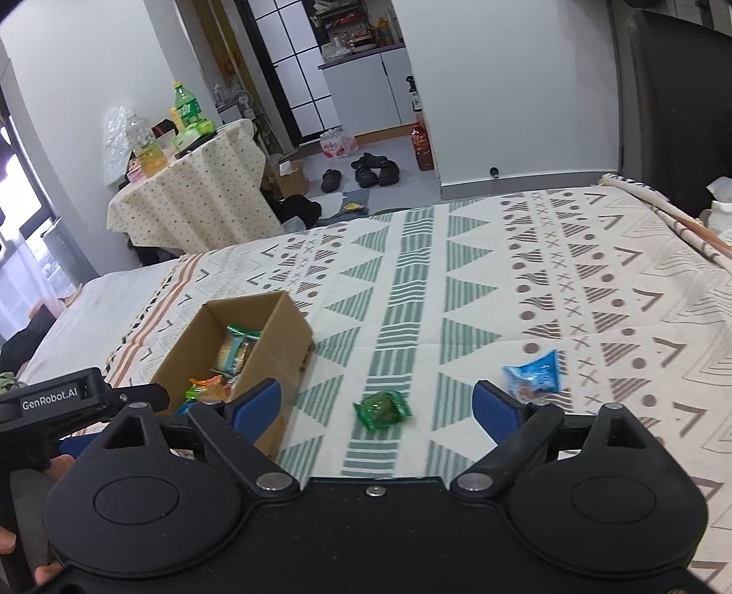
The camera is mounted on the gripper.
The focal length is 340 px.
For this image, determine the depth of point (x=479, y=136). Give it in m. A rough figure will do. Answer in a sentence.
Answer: The z-distance from the camera to point (x=479, y=136) is 1.4 m.
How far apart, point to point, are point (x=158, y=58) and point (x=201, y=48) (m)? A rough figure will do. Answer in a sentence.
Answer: From point (x=158, y=58) to point (x=201, y=48) it is 1.6 m.
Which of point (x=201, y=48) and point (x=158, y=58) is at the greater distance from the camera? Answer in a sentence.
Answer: Seen from the camera, of point (x=201, y=48) and point (x=158, y=58) the further one is point (x=201, y=48).
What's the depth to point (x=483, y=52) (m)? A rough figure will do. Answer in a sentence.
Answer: From where the picture was taken, point (x=483, y=52) is about 1.1 m away.
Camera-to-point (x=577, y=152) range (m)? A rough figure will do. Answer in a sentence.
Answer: From where the picture was taken, point (x=577, y=152) is about 1.3 m away.
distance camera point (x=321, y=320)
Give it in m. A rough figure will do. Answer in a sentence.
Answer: From the look of it, point (x=321, y=320) is 0.5 m from the camera.
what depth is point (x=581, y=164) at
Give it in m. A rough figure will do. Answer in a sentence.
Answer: Point (x=581, y=164) appears at a camera distance of 1.3 m.
